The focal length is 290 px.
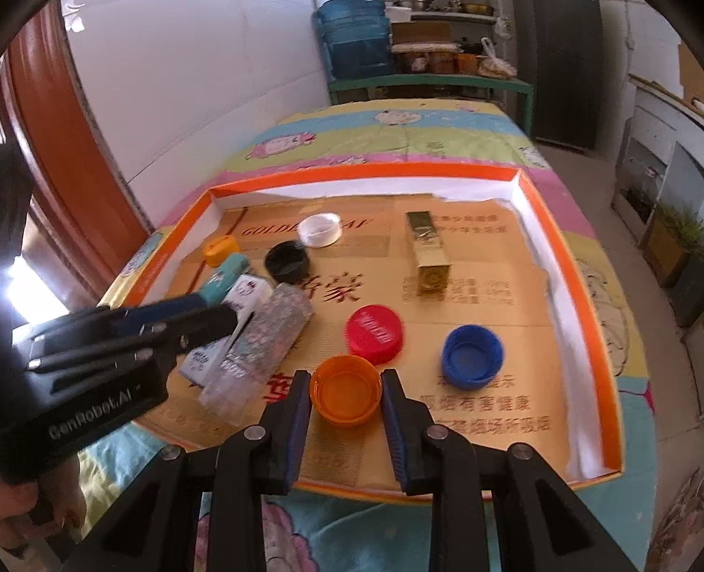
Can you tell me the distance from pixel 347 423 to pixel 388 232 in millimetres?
138

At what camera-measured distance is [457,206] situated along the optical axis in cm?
21.7

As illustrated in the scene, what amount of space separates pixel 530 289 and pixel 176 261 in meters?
0.276

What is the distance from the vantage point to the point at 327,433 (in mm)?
119

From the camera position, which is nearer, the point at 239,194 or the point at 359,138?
the point at 239,194

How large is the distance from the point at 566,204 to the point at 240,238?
31.1cm

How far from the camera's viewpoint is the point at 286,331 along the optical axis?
0.144 meters

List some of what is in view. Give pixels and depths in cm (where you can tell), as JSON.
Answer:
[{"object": "orange-rimmed tray", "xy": [601, 352]}, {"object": "upturned orange cap", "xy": [347, 389], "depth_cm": 11.7}]

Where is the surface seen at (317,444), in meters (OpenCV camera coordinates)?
(-0.016, 0.073, 0.116)

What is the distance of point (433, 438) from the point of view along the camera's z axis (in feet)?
0.235

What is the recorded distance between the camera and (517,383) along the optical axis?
11.8 centimetres

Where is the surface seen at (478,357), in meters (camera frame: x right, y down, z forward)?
(0.063, 0.035, 0.127)

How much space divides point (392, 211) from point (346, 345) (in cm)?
12.4

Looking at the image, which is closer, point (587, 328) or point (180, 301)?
point (587, 328)

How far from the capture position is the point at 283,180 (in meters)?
0.245

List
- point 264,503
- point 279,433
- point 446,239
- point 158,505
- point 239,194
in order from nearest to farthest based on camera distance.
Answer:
point 158,505 < point 279,433 < point 264,503 < point 446,239 < point 239,194

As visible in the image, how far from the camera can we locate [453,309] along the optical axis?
15.1cm

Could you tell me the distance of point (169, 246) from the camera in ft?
0.693
